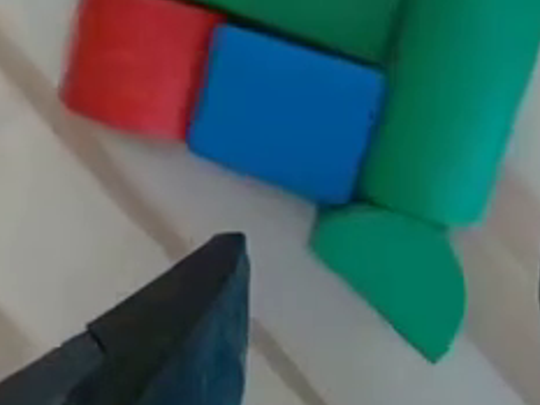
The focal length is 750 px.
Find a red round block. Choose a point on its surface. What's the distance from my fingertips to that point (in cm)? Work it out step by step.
Where the fingertips would meet: at (402, 266), depth: about 10.9 cm
Red round block: at (142, 33), depth: about 16.0 cm
Forward = object depth - fingertip depth = 16.0 - 10.9 = 5.1 cm
Right of the fingertips: about -5.0 cm
Down from the fingertips: about -4.1 cm
Distance = sqrt(forward^2 + right^2 + down^2) = sqrt(5.1^2 + (-5.0)^2 + (-4.1)^2) = 8.2 cm
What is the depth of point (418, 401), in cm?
19.2
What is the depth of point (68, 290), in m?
0.19
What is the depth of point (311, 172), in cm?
16.3
